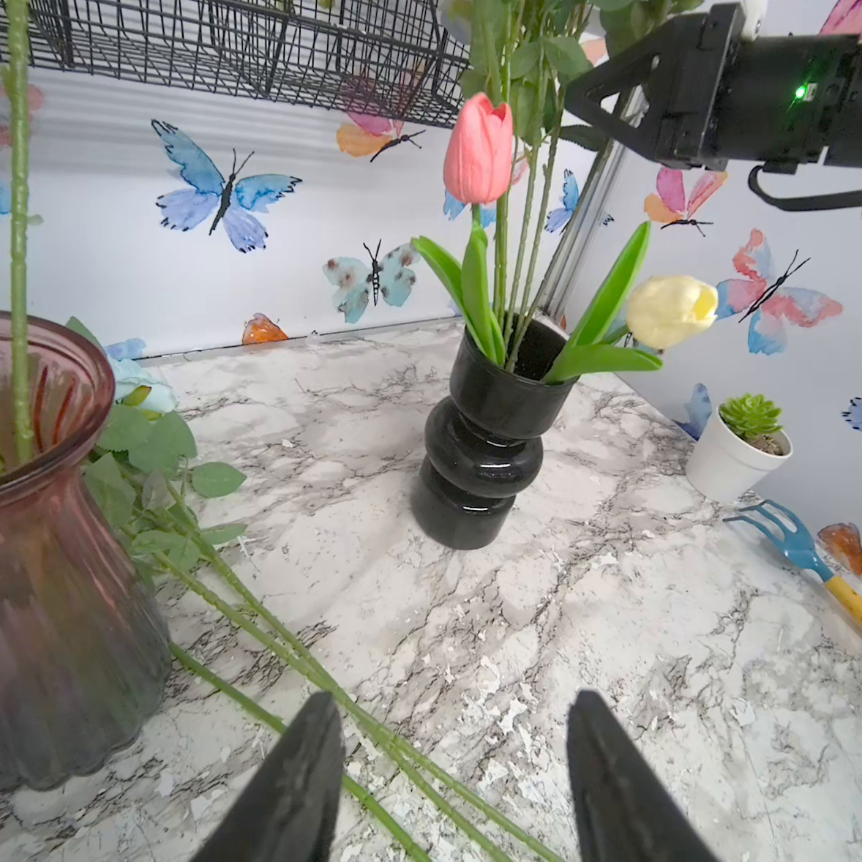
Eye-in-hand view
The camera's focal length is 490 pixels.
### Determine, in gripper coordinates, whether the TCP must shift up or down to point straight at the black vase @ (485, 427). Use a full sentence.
In the gripper's own frame, pointing straight at the black vase @ (485, 427) requires the gripper to move down.

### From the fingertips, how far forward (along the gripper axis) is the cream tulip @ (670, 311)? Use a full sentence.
The axial distance from the jaws to the cream tulip @ (670, 311) is 16.5 centimetres.

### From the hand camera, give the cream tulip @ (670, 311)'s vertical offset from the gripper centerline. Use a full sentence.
Looking through the wrist camera, the vertical separation between the gripper's forward line and the cream tulip @ (670, 311) is 3.1 centimetres up.

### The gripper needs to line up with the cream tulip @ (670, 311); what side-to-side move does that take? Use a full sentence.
The lateral offset of the cream tulip @ (670, 311) from the gripper fingertips is 10.4 centimetres to the right.

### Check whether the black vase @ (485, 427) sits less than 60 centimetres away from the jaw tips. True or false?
true

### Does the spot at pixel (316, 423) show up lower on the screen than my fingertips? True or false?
False.

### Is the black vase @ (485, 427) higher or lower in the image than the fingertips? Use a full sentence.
The black vase @ (485, 427) is higher in the image.

